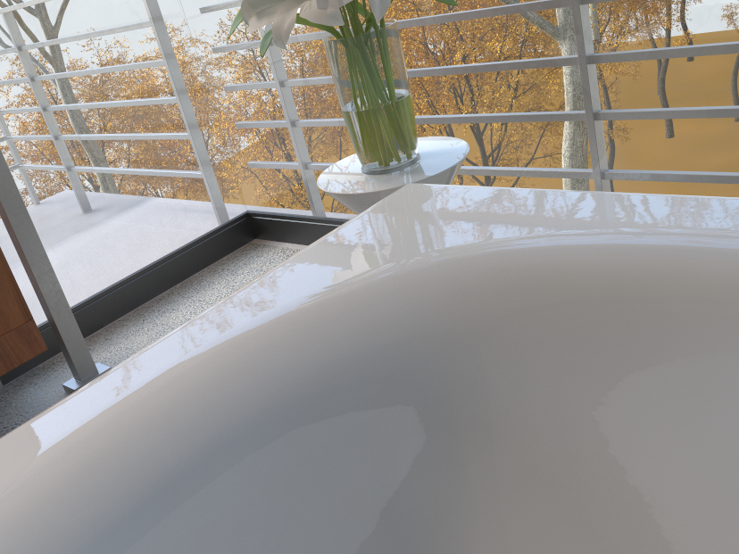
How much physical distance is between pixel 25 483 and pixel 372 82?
91cm

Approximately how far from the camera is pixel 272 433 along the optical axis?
909mm

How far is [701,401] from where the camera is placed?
89 cm

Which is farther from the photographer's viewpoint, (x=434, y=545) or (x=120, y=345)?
(x=120, y=345)

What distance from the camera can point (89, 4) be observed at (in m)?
4.65

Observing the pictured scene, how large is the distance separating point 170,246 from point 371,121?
6250 mm

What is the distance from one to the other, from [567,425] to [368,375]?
25 centimetres

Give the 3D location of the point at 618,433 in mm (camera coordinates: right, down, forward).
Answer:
(293, 184, 941)

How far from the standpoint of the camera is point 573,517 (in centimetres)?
96

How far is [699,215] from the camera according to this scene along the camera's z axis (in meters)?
0.97

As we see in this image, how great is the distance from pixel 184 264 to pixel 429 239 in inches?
64.7

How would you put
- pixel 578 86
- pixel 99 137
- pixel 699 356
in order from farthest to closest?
pixel 578 86, pixel 99 137, pixel 699 356

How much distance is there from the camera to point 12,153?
757cm

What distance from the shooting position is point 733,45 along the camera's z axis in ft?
14.2

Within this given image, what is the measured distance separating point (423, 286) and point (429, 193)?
0.98 feet

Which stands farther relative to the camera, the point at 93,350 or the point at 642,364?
the point at 93,350

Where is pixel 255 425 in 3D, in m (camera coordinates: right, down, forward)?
(-0.13, 0.17, 0.90)

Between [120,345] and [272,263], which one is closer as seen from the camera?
[120,345]

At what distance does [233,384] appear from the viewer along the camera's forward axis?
0.91m

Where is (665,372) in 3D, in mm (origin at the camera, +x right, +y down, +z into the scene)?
(336, 108, 907)

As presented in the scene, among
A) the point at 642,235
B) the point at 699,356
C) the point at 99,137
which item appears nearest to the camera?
the point at 699,356

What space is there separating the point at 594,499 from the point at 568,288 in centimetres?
25

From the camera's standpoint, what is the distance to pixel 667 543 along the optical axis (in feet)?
3.00
